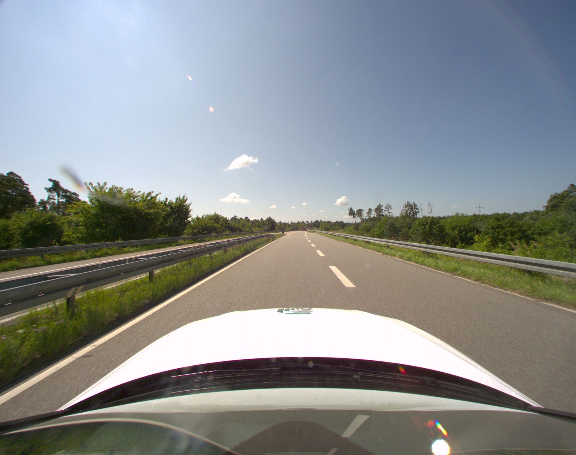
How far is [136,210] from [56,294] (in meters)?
17.3

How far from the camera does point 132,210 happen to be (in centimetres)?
1742

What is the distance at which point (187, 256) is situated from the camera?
6845 millimetres

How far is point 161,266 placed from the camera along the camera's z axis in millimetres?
5470

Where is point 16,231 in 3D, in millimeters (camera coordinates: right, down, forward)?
(-39782, 751, 31132)

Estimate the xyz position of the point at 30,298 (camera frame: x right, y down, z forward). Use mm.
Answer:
(-3350, 908, 2763)

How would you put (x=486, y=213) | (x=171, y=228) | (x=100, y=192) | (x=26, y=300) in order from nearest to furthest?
1. (x=26, y=300)
2. (x=100, y=192)
3. (x=171, y=228)
4. (x=486, y=213)

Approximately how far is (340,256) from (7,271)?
13.2m

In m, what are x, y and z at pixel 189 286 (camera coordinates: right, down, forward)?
(-2.75, 1.58, 5.79)

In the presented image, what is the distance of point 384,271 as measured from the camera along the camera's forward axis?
24.4 ft

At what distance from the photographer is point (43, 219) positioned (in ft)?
103

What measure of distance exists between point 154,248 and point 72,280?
14218mm

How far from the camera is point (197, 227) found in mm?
35326

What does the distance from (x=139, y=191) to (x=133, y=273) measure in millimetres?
18668

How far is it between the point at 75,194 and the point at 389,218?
329ft

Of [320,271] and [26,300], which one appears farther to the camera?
[320,271]

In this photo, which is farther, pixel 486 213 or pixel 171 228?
pixel 486 213

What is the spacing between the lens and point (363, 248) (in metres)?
15.6

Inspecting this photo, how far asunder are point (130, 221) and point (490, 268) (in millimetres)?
22341

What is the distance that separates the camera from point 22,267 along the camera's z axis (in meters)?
8.33

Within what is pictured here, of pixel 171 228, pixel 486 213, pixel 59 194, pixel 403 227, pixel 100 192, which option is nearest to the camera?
pixel 100 192

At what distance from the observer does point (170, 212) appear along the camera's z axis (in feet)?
81.6

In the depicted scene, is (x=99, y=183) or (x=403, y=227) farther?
(x=403, y=227)
